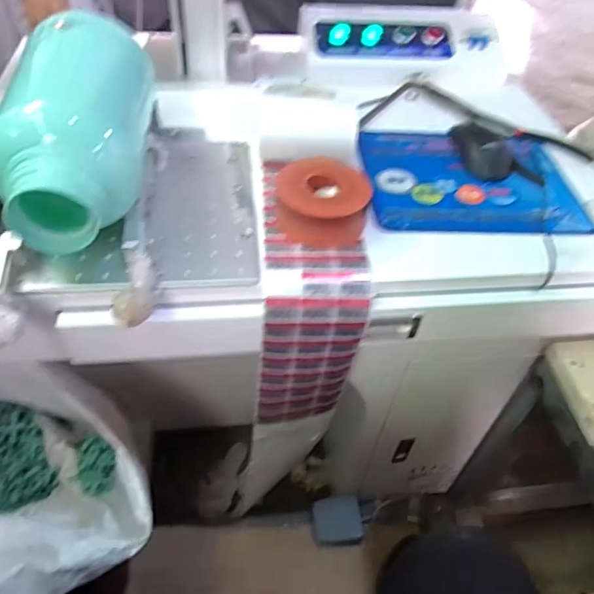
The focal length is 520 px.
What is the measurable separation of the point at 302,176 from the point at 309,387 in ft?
0.784

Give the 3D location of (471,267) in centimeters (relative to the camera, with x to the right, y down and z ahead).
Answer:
(17.9, -3.1, 53.0)

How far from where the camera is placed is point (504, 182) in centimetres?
63.6

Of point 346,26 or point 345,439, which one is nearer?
point 346,26

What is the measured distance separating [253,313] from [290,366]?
85 millimetres

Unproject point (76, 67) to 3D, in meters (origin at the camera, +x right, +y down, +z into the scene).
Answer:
(-0.200, -0.208, 0.469)

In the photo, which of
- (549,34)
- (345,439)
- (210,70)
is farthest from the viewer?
(549,34)

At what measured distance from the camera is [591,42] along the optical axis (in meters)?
1.119

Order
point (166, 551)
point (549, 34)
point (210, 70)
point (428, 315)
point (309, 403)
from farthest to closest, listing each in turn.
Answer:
point (549, 34), point (166, 551), point (210, 70), point (309, 403), point (428, 315)

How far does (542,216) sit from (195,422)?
804mm

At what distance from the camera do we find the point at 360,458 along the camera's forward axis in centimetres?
84.2

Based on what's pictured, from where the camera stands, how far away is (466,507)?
935 millimetres

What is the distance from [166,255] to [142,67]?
22.3cm

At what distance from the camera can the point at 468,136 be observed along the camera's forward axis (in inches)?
26.80

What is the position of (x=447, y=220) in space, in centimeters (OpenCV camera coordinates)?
(17.0, -8.7, 58.0)

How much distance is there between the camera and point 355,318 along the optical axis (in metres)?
0.522

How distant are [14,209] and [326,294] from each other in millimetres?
280

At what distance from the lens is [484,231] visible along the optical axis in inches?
22.04

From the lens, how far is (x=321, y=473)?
108.3 centimetres

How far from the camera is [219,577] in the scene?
839 mm

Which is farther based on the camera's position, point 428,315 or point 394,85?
point 394,85

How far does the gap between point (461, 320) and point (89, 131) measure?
16.62 inches

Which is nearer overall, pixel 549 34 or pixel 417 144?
pixel 417 144
